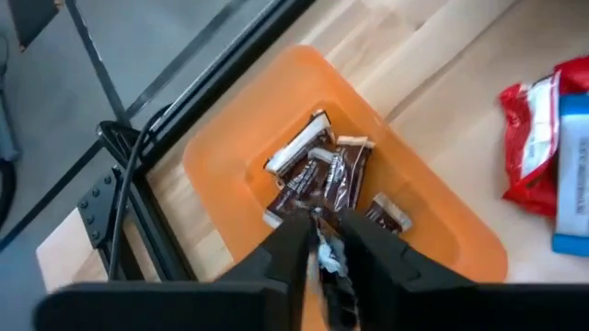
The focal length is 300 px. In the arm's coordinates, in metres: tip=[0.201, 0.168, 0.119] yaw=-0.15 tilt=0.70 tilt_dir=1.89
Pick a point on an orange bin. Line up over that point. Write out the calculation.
Orange bin: pixel (221, 157)
Spot straight below the gripper: (372, 234)
Gap right in the image ≈ -0.115 m
Gap up in the image ≈ 0.064 m
Image right, in the arm's axes = (cos(yaw), sin(yaw)) = (cos(-0.15), sin(-0.15)) = (0.989, -0.149)
Image up, in the arm's axes = (-sin(yaw), cos(yaw)) = (0.149, 0.989)
Move = gap right · image right + gap up · image up = -0.115 · (0.989, -0.149) + 0.064 · (0.149, 0.989) = (-0.104, 0.080) m
Goal = tip + move = (0.201, 0.168) + (-0.104, 0.080) = (0.097, 0.248) m
Length of the move = √((-0.104)² + 0.080²) = 0.131 m
Lined up already (within 0.02 m)? 0.131 ≥ 0.02, so no
